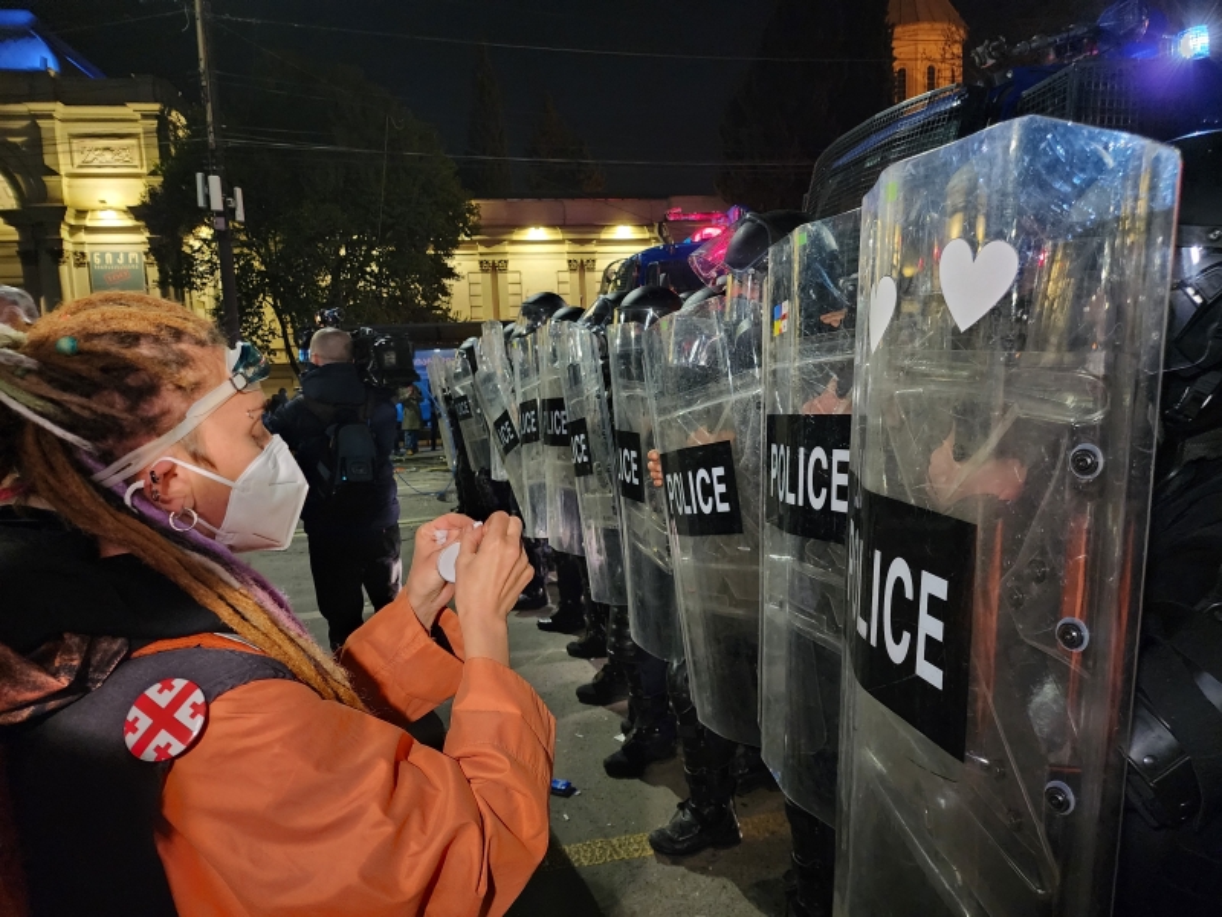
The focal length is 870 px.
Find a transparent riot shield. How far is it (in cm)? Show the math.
Position in the image: (805, 500)
Edges: (801, 803), (814, 225)
Span in pixels = sqrt((814 - 801)^2 + (803 - 225)^2) = 578 px
Real span: about 104.1 cm
Distance from the camera = focal length * real span / span in pixels = 870 * 104.1 / 578 = 156.7 cm
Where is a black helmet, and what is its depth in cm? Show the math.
Position in the image: (825, 283)
Edges: (821, 223), (830, 330)
Span in pixels = sqrt((830 - 821)^2 + (330 - 223)^2) = 107 px
Real span: about 18.4 cm
Distance from the camera = focal length * real span / span in pixels = 870 * 18.4 / 107 = 149.6 cm
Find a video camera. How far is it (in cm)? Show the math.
Position in the image: (371, 350)
Edges: (315, 326), (419, 373)
Span in pixels = sqrt((419 - 315)^2 + (373 - 326)^2) = 114 px
Real span: about 48.9 cm
Distance from the camera = focal length * real span / span in pixels = 870 * 48.9 / 114 = 373.2 cm
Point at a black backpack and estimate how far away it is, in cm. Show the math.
Position in the image: (344, 447)
Edges: (341, 405), (347, 491)
Span in pixels = sqrt((347 - 341)^2 + (491 - 405)^2) = 86 px
Real span: about 33.2 cm
Distance from the camera = focal length * real span / span in pixels = 870 * 33.2 / 86 = 335.9 cm
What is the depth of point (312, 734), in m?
1.047
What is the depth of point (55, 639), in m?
1.007
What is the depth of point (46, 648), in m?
0.999
